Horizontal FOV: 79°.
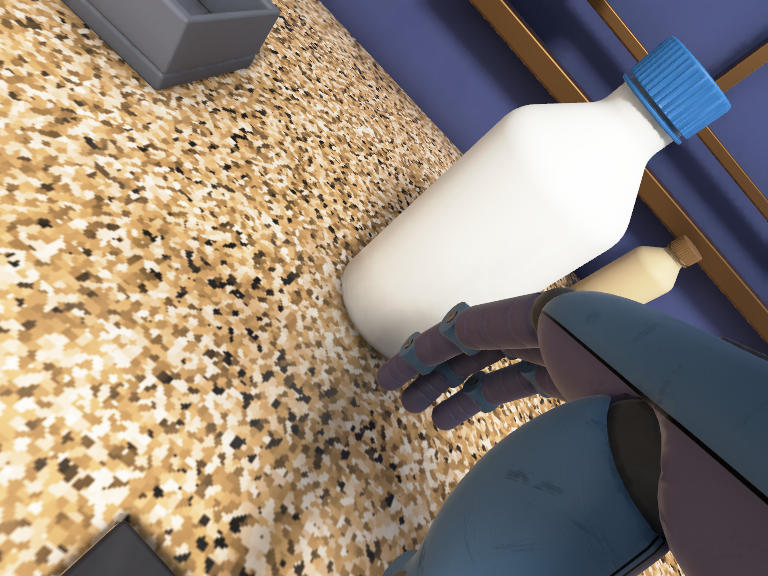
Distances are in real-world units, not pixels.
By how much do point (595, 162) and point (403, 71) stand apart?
43.3 cm

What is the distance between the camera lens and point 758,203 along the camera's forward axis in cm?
49.2

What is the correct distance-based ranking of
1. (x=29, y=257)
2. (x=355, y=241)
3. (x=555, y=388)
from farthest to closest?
(x=355, y=241) > (x=29, y=257) > (x=555, y=388)

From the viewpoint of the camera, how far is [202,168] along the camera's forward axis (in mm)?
290

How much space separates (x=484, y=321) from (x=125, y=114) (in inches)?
9.70

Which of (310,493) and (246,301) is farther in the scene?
(246,301)

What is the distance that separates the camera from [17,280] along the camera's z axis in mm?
190

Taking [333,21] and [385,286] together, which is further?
[333,21]

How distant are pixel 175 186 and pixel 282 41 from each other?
25.4 cm

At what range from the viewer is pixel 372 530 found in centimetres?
23.4

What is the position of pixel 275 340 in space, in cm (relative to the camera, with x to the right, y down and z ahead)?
(-6.0, 2.9, 25.7)

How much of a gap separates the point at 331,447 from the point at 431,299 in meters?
0.097

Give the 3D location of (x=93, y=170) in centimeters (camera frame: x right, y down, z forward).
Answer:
(-15.0, -6.1, 23.9)

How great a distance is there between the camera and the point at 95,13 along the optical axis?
283 millimetres

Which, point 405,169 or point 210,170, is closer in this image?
point 210,170

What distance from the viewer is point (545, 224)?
0.218 meters

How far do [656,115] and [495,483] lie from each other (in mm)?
189

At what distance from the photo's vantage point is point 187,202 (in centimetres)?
26.8

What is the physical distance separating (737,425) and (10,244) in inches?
9.74

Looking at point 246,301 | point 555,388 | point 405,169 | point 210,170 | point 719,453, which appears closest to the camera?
point 719,453

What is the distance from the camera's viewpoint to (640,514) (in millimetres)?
73

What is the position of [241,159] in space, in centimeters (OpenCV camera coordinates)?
(-9.8, -8.8, 31.8)

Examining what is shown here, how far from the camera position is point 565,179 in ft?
0.687
